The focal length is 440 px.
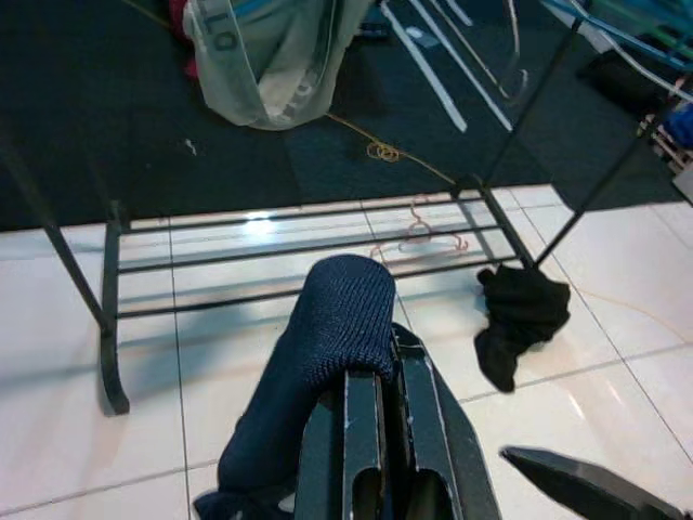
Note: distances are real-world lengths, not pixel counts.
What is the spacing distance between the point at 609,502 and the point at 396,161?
1.199 meters

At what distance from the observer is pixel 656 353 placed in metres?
1.146

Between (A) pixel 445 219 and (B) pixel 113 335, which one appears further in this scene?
(A) pixel 445 219

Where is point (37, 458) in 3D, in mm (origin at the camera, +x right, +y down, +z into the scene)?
(-541, 339, 746)

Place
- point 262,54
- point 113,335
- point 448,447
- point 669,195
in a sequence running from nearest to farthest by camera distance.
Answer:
point 448,447 → point 262,54 → point 113,335 → point 669,195

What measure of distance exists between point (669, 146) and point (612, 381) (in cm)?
104.6

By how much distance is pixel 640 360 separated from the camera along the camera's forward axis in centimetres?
112.1

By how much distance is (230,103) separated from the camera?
16.80 inches

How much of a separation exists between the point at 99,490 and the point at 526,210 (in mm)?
1275

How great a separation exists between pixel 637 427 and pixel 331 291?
1.190m

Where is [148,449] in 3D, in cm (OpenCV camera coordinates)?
(-36.8, 34.0, 78.5)

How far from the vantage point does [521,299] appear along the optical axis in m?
1.024

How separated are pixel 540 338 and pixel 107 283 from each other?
3.094 feet

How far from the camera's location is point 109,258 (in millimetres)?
866

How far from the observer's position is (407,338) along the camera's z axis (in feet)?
0.300

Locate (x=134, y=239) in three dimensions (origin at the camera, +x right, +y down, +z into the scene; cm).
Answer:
(-51.3, -4.8, 102.4)

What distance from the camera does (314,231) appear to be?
45.05 inches

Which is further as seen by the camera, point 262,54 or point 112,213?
point 112,213

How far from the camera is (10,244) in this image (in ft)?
3.141

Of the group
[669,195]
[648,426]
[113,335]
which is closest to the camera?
[113,335]

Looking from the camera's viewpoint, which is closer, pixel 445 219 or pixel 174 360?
pixel 174 360

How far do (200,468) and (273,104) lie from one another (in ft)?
2.140

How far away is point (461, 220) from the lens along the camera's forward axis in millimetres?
1266
